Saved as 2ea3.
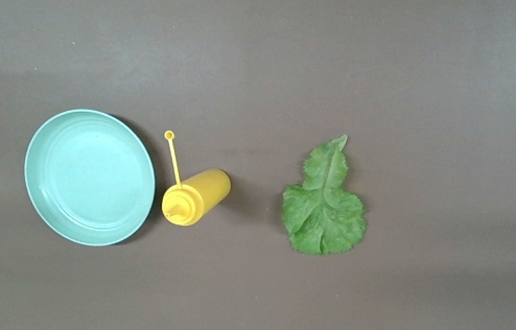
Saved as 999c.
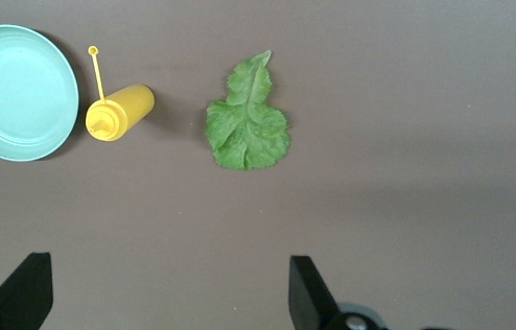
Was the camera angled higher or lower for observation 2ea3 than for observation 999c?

Higher.

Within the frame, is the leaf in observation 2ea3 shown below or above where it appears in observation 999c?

Below.

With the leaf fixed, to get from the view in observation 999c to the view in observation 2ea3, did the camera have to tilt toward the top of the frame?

Yes.

